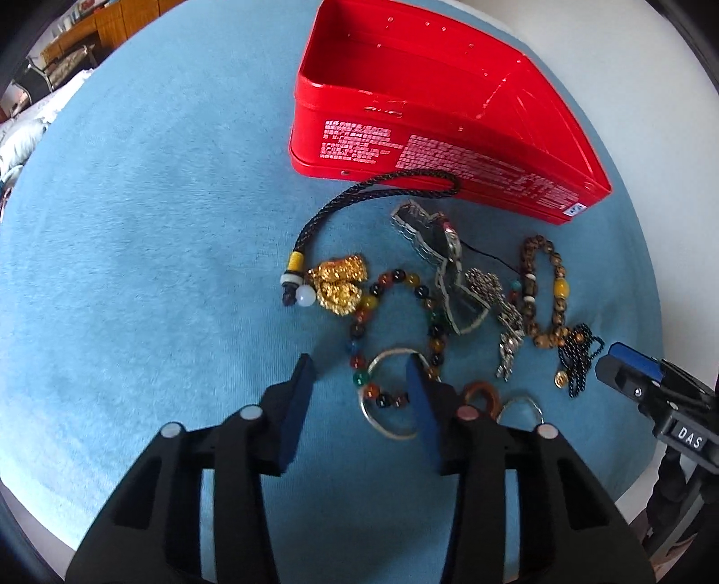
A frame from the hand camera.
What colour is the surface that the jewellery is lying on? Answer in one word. Blue
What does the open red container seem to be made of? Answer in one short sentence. It seems to be made of painted metal.
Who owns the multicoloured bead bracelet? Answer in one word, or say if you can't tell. Unknown
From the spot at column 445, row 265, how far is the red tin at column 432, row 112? 8.0 centimetres
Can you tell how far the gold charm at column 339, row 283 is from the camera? 13.9 centimetres
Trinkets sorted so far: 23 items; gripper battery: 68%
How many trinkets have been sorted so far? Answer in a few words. 23 items
